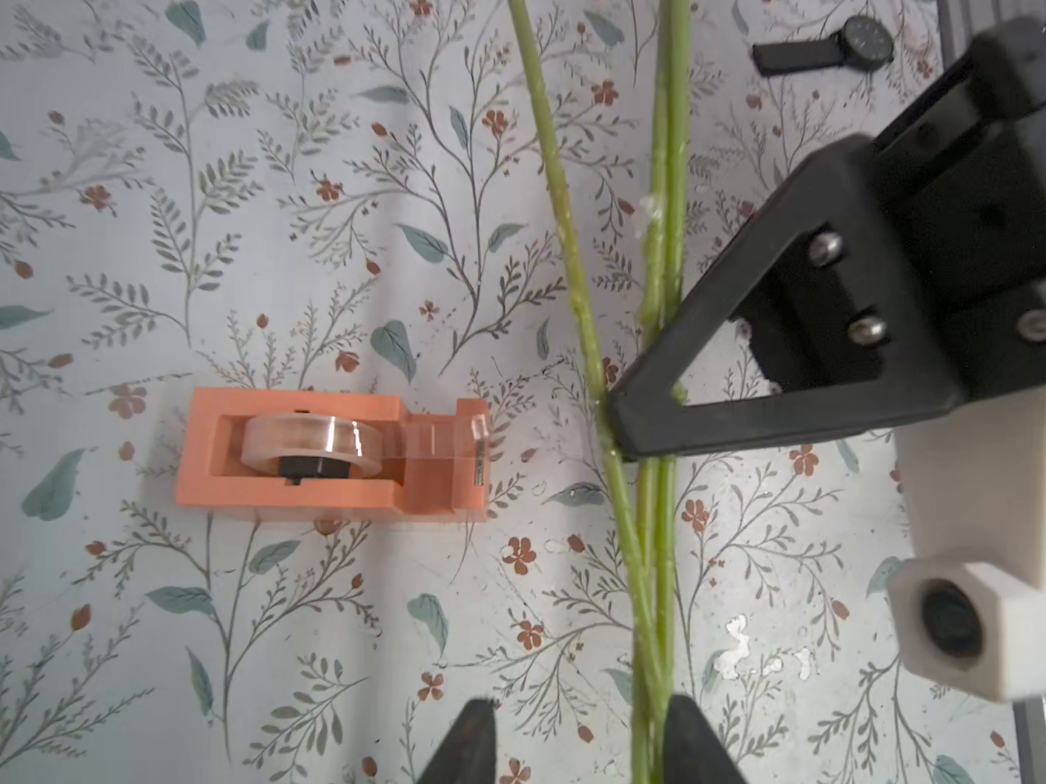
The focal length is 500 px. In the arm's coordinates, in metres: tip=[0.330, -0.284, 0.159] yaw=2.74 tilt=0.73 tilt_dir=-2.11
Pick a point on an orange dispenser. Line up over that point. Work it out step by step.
Orange dispenser: at (283, 455)
Going straight down, the gripper lands at: (557, 634)
Error right in the picture ≈ -0.102 m
Error up in the picture ≈ 0.065 m
Picture right, in the arm's axes = (cos(yaw), sin(yaw)) = (cos(2.74), sin(2.74)) = (-0.920, 0.391)
Picture up, in the arm's axes = (-sin(yaw), cos(yaw)) = (-0.391, -0.920)
Move = error right × picture right + error up × picture up = -0.102 × (-0.920, 0.391) + 0.065 × (-0.391, -0.920) = (0.068, -0.100) m
Goal = tip + move = (0.330, -0.284) + (0.068, -0.100) = (0.398, -0.384) m
Distance to move = √(0.068² + (-0.100)²) = 0.121 m
Already lined up (within 0.02 m)? 0.121 ≥ 0.02, so no
